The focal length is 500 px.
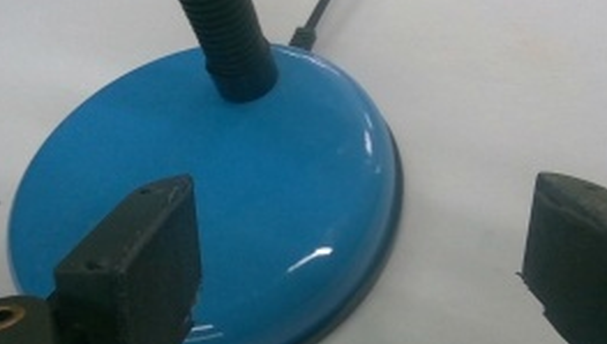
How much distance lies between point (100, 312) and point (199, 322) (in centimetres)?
7.2

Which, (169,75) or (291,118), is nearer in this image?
(291,118)

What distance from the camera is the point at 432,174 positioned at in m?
0.18

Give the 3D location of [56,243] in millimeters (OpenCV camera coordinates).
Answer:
(-79, 23, 162)

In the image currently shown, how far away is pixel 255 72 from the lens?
0.18m

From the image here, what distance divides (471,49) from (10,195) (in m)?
0.21

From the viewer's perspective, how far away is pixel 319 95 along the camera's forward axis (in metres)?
0.18

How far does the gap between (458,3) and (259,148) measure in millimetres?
137

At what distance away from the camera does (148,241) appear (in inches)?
3.13

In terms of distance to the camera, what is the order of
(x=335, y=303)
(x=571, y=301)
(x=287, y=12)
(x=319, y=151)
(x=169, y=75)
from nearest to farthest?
(x=571, y=301) < (x=335, y=303) < (x=319, y=151) < (x=169, y=75) < (x=287, y=12)

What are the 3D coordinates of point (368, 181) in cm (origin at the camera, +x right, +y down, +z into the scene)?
(2.1, 0.3, 15.9)

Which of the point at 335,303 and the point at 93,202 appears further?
the point at 93,202

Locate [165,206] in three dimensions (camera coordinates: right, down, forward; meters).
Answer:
(-0.024, 0.006, 0.090)

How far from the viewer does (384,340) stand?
0.15 m

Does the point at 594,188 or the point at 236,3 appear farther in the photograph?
the point at 236,3

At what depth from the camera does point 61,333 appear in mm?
69

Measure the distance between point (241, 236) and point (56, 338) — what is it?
0.09 metres

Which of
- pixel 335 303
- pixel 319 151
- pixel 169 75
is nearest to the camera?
pixel 335 303

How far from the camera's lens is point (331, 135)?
0.562 feet

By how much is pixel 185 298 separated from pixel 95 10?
25.3 centimetres

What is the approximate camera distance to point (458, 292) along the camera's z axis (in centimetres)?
15.3

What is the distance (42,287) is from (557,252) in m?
0.14

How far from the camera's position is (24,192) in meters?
0.18
